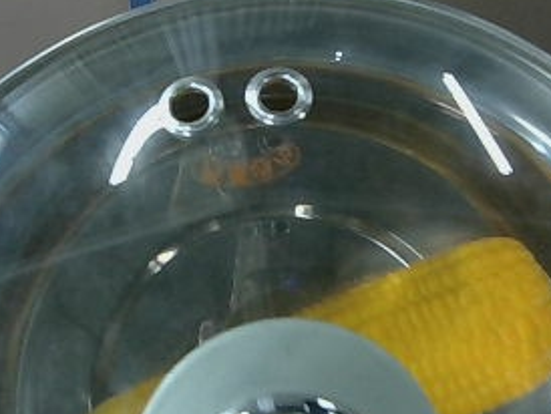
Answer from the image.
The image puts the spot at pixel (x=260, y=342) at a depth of 0.199 metres.
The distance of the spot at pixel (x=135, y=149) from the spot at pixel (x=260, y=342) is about 0.099 metres.
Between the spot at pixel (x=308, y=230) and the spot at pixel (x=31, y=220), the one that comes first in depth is the spot at pixel (x=31, y=220).
